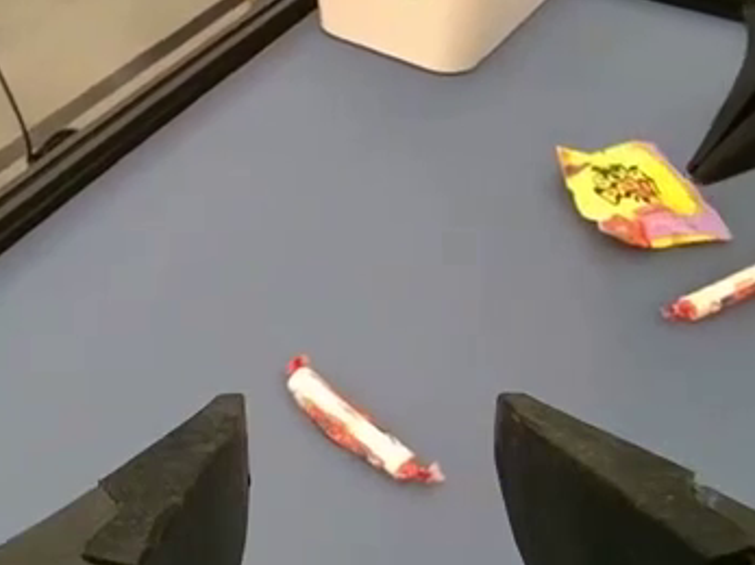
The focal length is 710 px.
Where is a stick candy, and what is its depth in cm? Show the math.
Location: (357, 422)
Endpoints: (288, 374), (422, 484)
Apparent size = sqrt((422 - 288)^2 + (484 - 374)^2) = 173 px
Real size ≈ 7.3 cm
Depth = focal length * real size / apparent size = 710 * 7.3 / 173 = 30.0 cm
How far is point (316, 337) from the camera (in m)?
0.333
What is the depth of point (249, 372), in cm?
32.0
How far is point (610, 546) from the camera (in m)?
0.073
